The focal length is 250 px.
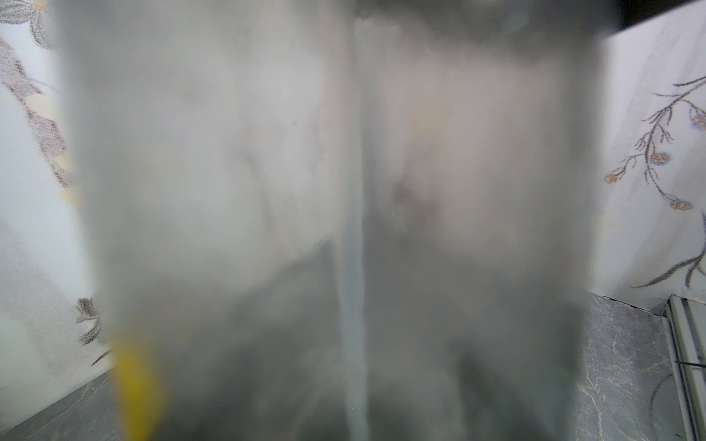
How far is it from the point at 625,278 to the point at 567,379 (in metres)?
0.29

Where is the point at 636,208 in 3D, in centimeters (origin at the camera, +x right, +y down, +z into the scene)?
(53.2, -1.6, 47.0)

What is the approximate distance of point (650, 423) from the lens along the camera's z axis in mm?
315

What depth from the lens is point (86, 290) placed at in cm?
40.9

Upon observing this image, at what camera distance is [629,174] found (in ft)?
1.51

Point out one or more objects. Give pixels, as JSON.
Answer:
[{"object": "grey bottle", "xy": [343, 191]}]

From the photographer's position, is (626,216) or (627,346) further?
(626,216)

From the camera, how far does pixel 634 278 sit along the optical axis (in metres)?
0.50

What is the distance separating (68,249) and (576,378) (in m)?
0.81

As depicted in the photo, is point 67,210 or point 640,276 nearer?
point 67,210

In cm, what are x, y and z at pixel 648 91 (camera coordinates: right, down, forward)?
(49.3, -20.2, 41.8)

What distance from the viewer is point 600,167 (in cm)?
50.2

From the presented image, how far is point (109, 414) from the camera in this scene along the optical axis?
346 mm

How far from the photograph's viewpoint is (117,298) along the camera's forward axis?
1.317ft

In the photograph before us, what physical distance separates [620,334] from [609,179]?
268 millimetres

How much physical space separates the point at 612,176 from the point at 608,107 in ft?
0.40

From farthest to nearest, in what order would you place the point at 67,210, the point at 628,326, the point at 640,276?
the point at 640,276 > the point at 628,326 > the point at 67,210

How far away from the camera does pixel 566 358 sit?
402mm
